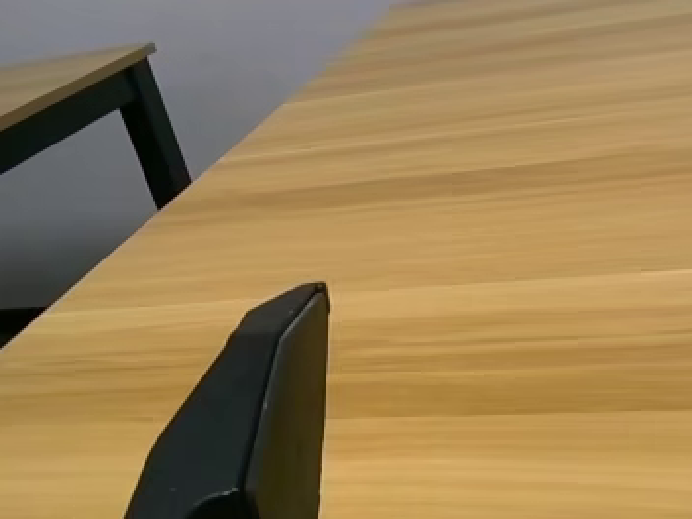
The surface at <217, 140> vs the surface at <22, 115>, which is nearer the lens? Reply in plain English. Between the surface at <22, 115> and the surface at <217, 140>, the nearer to the camera turns out to be the surface at <22, 115>.
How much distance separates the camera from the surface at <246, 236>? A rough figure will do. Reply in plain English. The surface at <246, 236> has a depth from the camera of 16 inches.
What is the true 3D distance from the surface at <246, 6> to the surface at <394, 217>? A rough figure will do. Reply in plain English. The surface at <246, 6> and the surface at <394, 217> are 39 inches apart.
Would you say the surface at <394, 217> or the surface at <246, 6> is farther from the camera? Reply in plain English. Comparing the surface at <394, 217> with the surface at <246, 6>, the object at greater depth is the surface at <246, 6>.
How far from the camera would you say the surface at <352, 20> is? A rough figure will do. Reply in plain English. In this image, the depth of the surface at <352, 20> is roughly 48 inches.
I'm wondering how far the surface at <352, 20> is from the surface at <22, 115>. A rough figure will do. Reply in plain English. A straight line from the surface at <22, 115> to the surface at <352, 20> would be 22 inches long.
